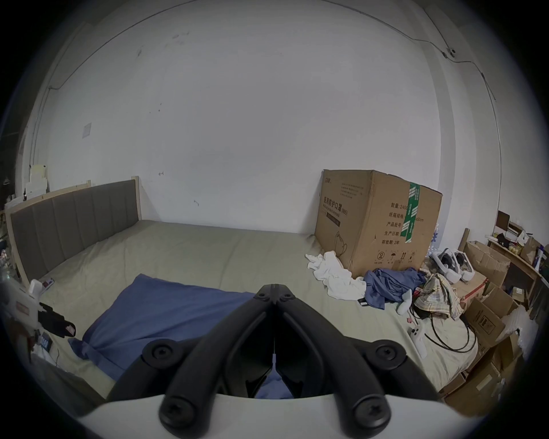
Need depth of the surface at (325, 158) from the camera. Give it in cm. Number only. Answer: 109.9
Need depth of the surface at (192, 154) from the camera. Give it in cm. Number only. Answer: 105.0
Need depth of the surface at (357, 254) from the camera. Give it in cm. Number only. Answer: 62.4
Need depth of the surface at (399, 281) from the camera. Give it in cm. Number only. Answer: 56.2
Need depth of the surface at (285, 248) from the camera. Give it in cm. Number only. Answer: 94.7
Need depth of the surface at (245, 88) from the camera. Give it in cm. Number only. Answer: 92.7
